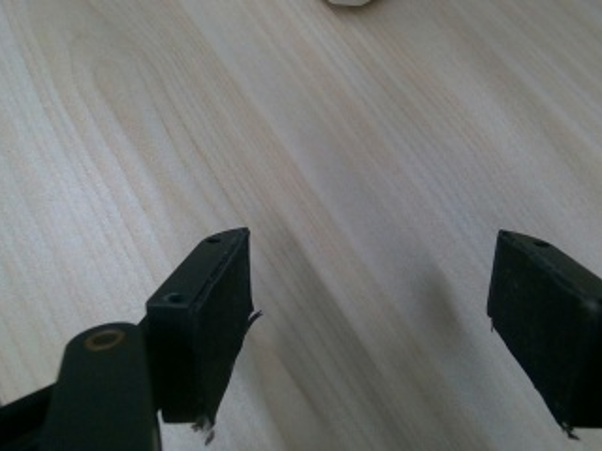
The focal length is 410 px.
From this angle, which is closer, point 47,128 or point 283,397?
point 283,397

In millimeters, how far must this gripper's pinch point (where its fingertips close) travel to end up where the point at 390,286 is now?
17

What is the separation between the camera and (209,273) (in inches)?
2.99

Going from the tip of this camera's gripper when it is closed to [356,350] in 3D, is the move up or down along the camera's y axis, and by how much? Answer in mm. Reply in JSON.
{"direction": "down", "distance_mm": 28}

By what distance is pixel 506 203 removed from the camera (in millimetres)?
125

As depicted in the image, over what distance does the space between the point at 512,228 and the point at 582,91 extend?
5.7cm

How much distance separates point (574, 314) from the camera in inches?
2.59

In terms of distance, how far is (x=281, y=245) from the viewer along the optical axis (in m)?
0.125

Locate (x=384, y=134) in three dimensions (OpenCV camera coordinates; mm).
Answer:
(28, -30, 132)

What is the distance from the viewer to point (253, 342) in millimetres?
119

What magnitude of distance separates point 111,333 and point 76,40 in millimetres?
121

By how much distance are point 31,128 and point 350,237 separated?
4.29 inches

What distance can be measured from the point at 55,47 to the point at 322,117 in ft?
0.309

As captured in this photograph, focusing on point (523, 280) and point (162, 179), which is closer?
point (523, 280)

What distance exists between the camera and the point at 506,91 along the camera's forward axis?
0.134 m

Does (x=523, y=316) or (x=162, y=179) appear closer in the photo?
(x=523, y=316)

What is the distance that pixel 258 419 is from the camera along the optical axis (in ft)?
0.374

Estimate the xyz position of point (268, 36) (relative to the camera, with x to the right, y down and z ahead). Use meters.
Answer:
(-0.011, -0.065, 0.142)

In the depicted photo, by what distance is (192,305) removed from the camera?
0.218 ft

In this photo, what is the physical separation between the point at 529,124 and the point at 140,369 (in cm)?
13.3

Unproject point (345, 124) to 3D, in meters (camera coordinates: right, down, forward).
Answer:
(0.015, -0.033, 0.133)

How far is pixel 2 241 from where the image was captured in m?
0.129

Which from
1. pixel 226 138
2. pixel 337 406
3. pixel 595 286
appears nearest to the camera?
pixel 595 286

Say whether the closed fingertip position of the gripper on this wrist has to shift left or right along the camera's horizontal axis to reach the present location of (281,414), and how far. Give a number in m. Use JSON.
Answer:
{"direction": "left", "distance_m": 0.022}

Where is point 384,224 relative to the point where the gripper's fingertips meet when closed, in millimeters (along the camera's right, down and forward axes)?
(9, -9, 13)

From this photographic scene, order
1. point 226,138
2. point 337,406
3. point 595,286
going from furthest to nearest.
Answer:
point 226,138
point 337,406
point 595,286

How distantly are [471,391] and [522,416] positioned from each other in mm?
16
